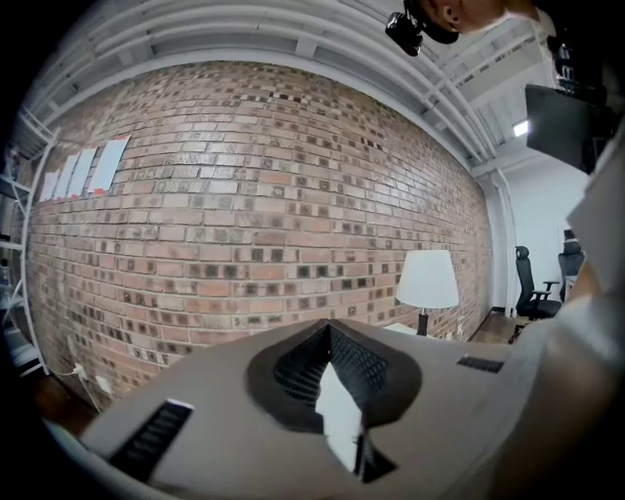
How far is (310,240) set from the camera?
0.56m

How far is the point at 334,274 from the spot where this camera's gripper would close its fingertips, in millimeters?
478

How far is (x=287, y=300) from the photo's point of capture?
509 mm

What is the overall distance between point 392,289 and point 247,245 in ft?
2.25

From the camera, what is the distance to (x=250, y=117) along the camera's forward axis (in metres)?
0.50

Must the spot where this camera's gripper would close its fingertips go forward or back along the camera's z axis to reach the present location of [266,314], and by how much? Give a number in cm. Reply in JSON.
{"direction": "forward", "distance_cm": 36.7}

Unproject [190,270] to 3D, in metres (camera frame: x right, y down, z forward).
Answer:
(-0.432, 0.079, 0.401)

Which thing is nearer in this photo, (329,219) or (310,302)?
(310,302)

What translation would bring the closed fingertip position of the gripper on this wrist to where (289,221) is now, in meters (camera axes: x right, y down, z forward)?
(-0.117, -0.149, 0.427)

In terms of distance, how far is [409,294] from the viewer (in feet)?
1.32

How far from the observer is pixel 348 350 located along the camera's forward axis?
0.253ft

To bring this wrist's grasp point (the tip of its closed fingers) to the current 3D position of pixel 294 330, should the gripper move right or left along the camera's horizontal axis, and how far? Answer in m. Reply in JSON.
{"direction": "left", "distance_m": 0.024}

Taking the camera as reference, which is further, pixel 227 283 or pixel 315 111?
pixel 315 111

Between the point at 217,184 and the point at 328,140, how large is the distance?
0.54m

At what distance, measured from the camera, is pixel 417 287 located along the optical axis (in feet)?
1.29

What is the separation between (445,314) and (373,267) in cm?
89.8

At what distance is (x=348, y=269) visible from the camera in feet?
1.98

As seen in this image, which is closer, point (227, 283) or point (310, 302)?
point (227, 283)

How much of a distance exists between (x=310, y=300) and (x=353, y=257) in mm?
252

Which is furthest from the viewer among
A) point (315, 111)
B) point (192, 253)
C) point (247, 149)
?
point (315, 111)

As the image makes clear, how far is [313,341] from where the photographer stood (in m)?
0.08

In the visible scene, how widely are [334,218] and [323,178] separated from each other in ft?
0.60

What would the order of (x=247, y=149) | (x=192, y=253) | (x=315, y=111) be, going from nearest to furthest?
(x=192, y=253) < (x=247, y=149) < (x=315, y=111)

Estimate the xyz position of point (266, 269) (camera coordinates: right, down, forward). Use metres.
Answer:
(-0.185, 0.078, 0.494)

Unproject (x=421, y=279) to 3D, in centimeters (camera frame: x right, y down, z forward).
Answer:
(31.6, 10.2, 39.5)

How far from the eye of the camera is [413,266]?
0.42 m

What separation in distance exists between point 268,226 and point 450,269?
0.64 m
